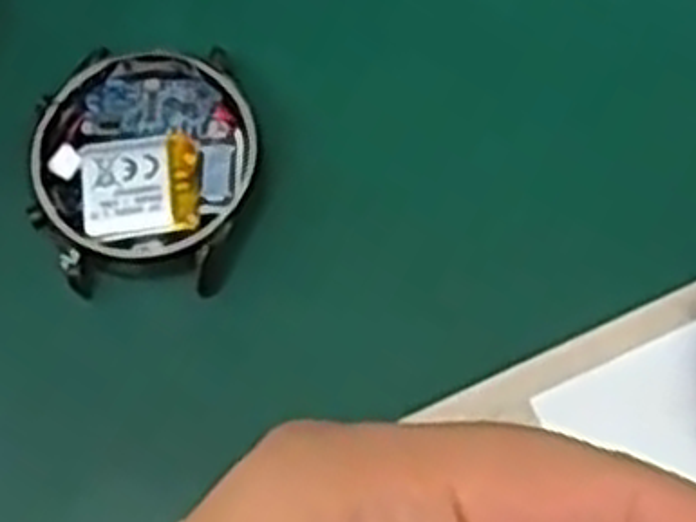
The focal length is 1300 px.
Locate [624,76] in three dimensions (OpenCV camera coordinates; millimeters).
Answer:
(63, -42, 296)

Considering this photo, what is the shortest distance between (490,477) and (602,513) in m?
0.01

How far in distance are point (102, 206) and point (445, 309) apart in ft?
0.29

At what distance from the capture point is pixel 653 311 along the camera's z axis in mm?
251

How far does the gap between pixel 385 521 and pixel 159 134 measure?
0.13 meters

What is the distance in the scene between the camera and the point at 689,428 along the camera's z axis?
23.9 cm

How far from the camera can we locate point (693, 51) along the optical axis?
0.958ft

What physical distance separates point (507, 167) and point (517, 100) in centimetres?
1.6

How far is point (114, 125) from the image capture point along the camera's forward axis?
0.26 m

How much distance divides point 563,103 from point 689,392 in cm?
8.5

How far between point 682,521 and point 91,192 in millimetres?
144

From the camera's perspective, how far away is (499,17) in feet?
0.96

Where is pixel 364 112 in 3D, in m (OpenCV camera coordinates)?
(0.004, -0.034, 0.294)

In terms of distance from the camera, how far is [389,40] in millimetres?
293

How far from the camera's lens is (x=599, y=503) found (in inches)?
6.20

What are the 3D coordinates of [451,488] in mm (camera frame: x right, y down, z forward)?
(12, 28, 156)

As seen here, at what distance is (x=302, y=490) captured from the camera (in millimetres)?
156

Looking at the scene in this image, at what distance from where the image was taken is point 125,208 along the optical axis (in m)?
0.26
